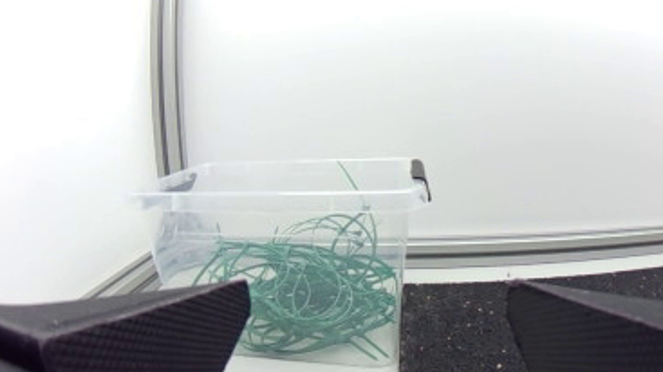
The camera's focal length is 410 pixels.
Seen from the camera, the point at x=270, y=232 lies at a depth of 33.6cm.
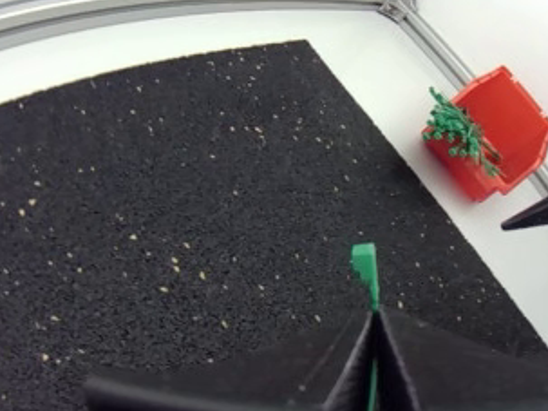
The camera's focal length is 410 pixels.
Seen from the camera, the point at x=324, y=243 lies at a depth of 36.3cm.
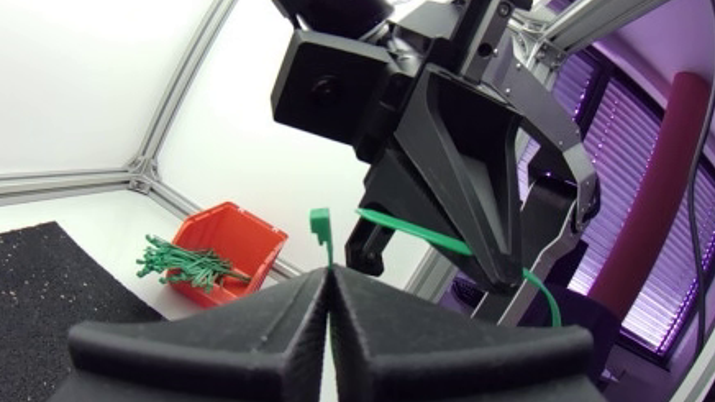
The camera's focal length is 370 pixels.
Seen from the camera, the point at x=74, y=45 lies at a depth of 44.3cm.
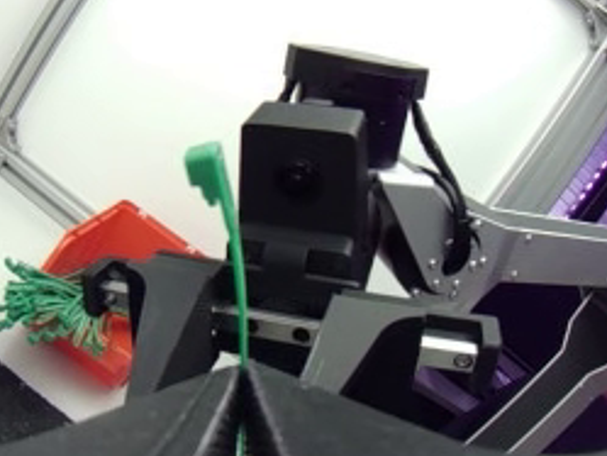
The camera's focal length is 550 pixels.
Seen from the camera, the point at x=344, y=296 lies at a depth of 18.2cm.
